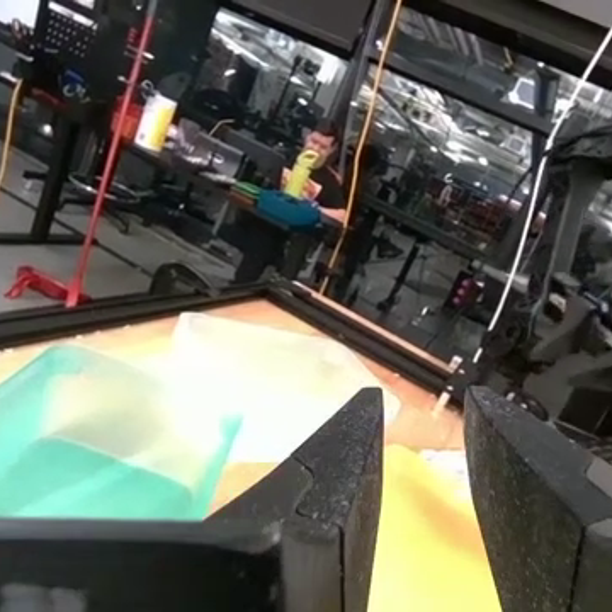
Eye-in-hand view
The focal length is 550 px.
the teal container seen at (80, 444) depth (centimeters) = 36.9
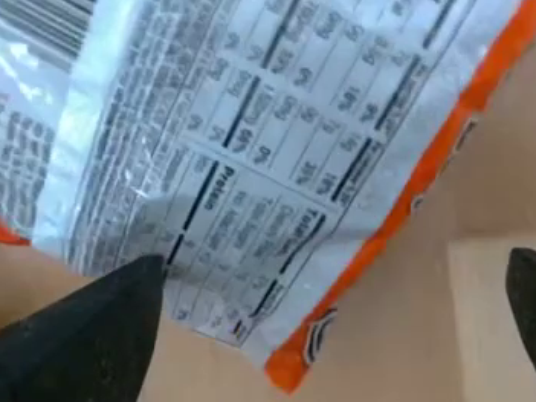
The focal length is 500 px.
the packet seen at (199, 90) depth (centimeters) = 8.8
